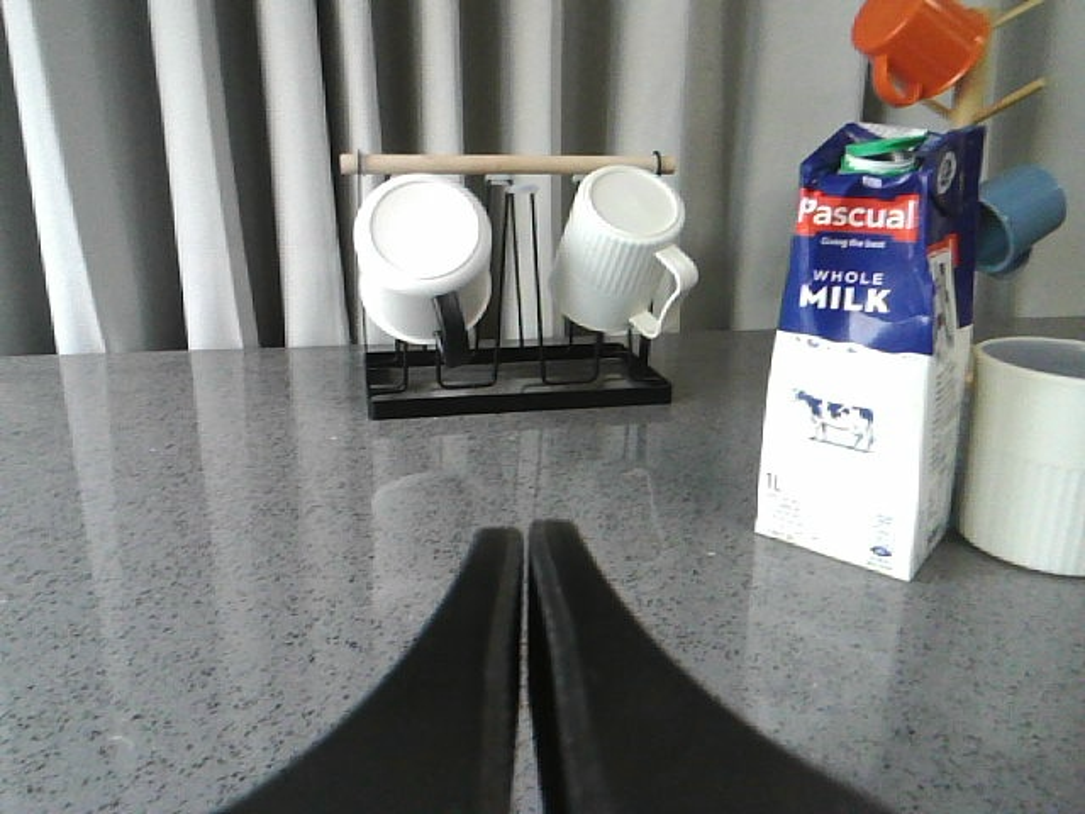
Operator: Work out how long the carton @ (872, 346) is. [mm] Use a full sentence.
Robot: Measured along its longest side, the carton @ (872, 346) is about 177 mm.
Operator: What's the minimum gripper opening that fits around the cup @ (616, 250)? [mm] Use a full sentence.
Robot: The span of the cup @ (616, 250) from edge to edge is 97 mm.
